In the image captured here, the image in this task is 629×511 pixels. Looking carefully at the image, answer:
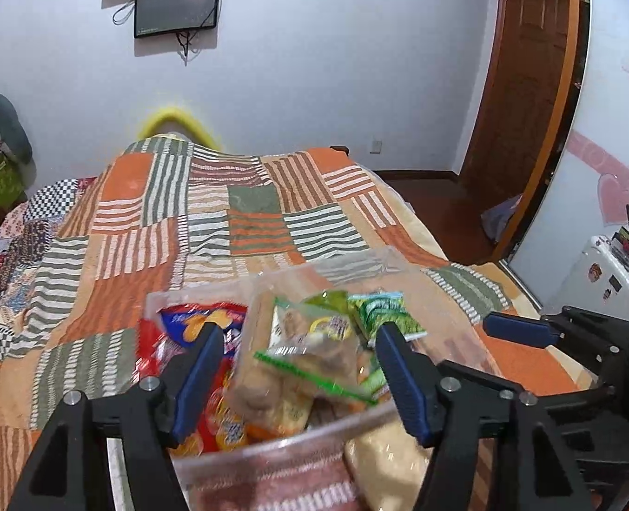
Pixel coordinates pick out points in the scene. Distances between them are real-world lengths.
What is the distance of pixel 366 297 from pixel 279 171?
1.623 feet

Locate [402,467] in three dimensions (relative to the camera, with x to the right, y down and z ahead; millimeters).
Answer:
(65, 150, 155)

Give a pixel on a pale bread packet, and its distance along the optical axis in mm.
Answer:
(387, 465), 157 mm

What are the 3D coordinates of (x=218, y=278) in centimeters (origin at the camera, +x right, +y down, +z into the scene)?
(-14.0, 3.4, 40.2)

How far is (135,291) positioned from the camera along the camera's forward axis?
13.87 inches

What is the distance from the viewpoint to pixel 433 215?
1.700m

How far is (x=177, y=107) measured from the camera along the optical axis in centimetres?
118.3

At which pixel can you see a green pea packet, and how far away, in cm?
(382,314), 25.4 cm

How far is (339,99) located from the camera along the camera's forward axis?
4.840ft

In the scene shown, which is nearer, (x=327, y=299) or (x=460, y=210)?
(x=327, y=299)

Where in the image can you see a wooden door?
(529, 93)

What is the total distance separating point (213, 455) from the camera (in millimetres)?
129

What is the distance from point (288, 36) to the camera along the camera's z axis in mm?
1136

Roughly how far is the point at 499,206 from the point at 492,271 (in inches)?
56.81

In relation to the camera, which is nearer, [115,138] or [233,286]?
[233,286]

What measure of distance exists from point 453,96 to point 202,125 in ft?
5.644

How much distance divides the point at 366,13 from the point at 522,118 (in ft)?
3.942

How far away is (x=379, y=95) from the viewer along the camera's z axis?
60.28 inches

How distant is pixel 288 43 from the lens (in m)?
1.162

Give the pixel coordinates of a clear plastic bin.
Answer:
[282, 441]
